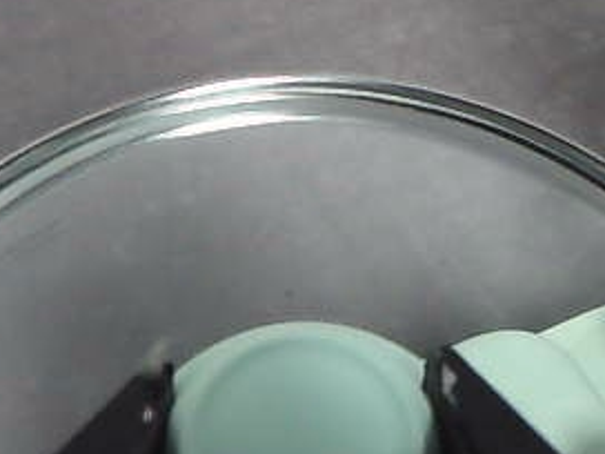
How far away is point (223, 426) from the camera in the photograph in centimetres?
10.6

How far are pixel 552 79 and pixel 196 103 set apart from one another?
412mm

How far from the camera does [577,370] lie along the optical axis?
0.315m

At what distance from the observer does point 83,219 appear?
0.161 meters

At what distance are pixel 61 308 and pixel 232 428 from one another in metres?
0.061

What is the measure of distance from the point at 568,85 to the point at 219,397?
472mm

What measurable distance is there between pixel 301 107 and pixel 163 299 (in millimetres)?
39

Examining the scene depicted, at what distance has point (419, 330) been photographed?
0.175m

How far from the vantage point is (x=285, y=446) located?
0.105m

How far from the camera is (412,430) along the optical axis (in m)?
0.105

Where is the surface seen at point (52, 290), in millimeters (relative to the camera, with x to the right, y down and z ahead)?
(-39, 10, 158)

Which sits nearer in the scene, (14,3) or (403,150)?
(403,150)

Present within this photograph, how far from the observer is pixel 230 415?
10.6 cm

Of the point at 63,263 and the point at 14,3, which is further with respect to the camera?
the point at 14,3

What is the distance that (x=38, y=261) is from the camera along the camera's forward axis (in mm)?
159

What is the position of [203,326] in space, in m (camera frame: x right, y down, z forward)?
(-0.016, 0.016, 0.164)

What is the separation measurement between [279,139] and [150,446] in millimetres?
77

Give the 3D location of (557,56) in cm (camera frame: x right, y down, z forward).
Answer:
(14.1, -9.4, 55.5)

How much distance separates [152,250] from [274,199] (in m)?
0.022

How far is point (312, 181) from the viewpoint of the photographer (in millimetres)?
170
